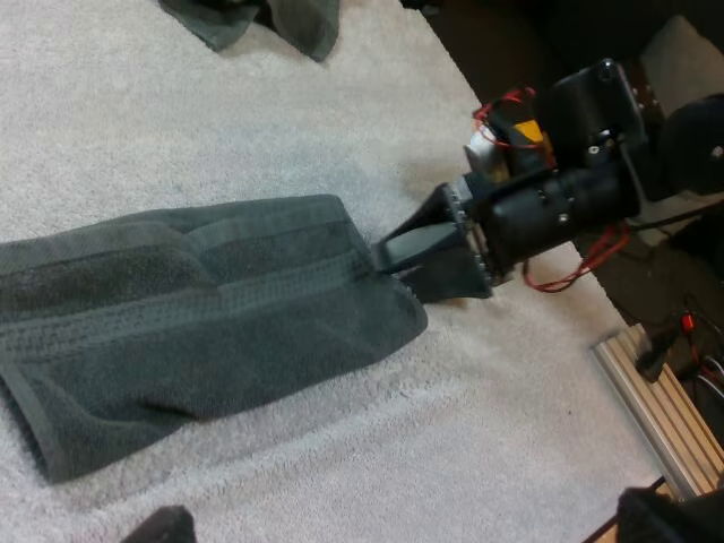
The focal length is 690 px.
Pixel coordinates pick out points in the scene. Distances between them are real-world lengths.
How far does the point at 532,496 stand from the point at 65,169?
0.361 meters

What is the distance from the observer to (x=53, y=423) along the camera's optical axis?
0.317m

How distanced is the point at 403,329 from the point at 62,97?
0.853 feet

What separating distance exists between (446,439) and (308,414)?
0.102m

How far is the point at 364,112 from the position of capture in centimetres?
58.8

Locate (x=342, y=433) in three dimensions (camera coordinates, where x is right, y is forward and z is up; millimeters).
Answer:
(-20, 413, -91)

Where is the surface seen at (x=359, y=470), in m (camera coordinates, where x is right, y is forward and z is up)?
(-0.010, 0.407, -0.110)

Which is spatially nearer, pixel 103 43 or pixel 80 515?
pixel 80 515

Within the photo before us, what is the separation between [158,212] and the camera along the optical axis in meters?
0.416

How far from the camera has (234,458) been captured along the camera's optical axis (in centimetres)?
36.8

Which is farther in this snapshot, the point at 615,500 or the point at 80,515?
the point at 615,500

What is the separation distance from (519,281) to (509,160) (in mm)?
145

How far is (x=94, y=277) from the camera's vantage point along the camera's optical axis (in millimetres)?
364

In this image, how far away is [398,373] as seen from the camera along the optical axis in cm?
46.0

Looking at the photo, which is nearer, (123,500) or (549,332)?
(123,500)

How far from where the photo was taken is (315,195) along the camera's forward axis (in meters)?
0.496

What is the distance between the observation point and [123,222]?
400 millimetres

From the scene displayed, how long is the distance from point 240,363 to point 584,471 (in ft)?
0.902

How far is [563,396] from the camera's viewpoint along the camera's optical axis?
1.773ft

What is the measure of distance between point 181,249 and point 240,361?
0.077 m

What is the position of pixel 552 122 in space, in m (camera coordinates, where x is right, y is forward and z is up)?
(0.116, 0.455, 0.105)
